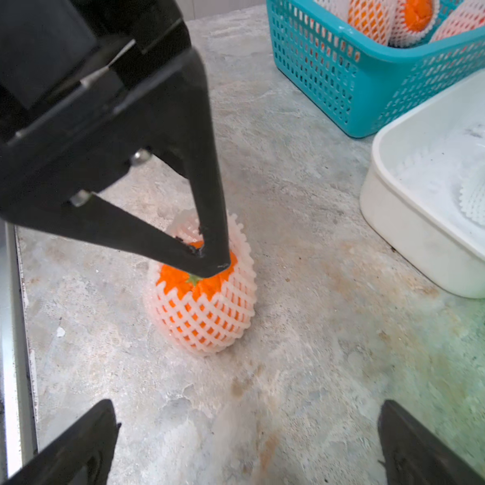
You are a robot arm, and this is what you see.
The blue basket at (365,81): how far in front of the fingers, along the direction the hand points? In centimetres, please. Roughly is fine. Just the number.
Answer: 25
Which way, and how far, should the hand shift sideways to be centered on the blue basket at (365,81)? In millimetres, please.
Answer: right by 119
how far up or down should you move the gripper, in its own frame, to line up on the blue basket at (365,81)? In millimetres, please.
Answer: up by 112
